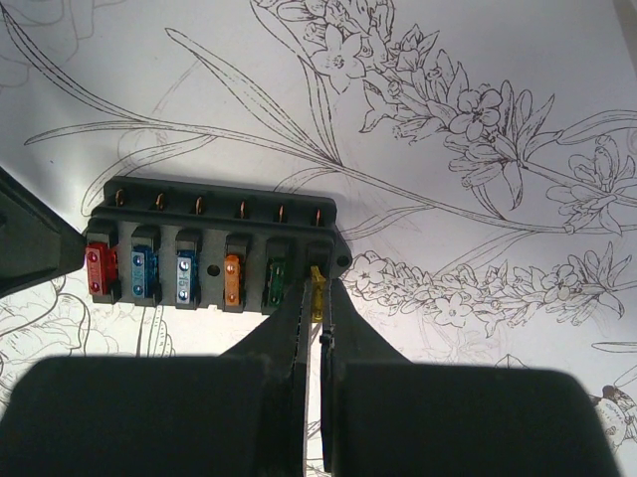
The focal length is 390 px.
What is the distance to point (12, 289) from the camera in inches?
4.58

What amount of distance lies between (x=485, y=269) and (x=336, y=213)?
8.0 cm

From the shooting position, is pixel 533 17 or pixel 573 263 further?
pixel 573 263

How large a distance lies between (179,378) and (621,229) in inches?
8.81

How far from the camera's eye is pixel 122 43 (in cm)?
14.2

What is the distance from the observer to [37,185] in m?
0.159

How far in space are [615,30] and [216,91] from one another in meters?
0.160

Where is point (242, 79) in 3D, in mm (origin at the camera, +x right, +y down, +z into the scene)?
(-31, -62, 150)

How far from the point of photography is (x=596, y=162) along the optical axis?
0.575 feet

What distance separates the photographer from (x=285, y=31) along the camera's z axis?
0.477 feet

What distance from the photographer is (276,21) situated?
144 mm

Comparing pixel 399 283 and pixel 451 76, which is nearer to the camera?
pixel 451 76

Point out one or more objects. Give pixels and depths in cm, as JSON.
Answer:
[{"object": "orange fuse", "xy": [231, 278], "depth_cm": 15.4}, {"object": "flower-printed tabletop", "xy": [497, 60], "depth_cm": 15.5}, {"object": "red fuse", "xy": [98, 270], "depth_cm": 14.6}, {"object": "fuse box", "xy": [214, 224], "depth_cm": 15.4}, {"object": "green fuse", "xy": [277, 282], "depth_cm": 15.8}]

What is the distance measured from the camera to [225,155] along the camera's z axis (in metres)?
0.161

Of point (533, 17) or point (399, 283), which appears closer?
point (533, 17)

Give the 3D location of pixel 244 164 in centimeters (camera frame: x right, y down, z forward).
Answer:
(-3.2, -3.2, 16.3)

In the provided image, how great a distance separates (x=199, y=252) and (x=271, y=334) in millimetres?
76

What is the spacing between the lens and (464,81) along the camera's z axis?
0.157 meters
